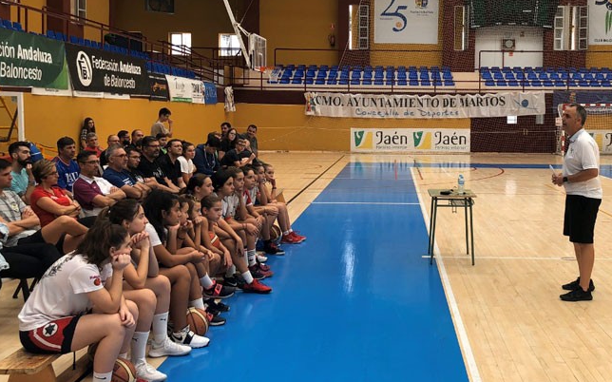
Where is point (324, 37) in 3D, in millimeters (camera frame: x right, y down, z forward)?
(895, -7394, 34363)

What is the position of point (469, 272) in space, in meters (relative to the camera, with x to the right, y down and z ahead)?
(1.83, 0.91, 7.95)

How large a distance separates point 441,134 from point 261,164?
21.1 m

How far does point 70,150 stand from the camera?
8.17m

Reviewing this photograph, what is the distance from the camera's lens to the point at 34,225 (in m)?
6.48

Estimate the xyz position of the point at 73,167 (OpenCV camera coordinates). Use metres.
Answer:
(-2.72, -0.27, 8.50)

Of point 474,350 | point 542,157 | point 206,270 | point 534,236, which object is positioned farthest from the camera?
point 542,157

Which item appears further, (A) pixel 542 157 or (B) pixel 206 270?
(A) pixel 542 157

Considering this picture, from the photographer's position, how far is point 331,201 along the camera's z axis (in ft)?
47.3

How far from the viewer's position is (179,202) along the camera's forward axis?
17.9 ft

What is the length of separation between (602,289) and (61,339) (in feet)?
17.6

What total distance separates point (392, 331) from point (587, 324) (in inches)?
65.7

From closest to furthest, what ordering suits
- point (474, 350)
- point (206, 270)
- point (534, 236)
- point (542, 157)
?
point (474, 350) < point (206, 270) < point (534, 236) < point (542, 157)

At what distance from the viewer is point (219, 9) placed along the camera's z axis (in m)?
36.3

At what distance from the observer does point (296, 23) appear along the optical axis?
34.3 m

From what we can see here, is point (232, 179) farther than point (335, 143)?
No

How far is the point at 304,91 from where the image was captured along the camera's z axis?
30.2 m

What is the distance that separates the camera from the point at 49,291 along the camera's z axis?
4139 millimetres

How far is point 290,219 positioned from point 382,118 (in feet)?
60.3

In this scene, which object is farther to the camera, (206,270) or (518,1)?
(518,1)

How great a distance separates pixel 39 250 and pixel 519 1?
3065cm

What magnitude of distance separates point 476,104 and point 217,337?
25.5 meters

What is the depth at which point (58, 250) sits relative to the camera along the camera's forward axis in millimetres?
6257
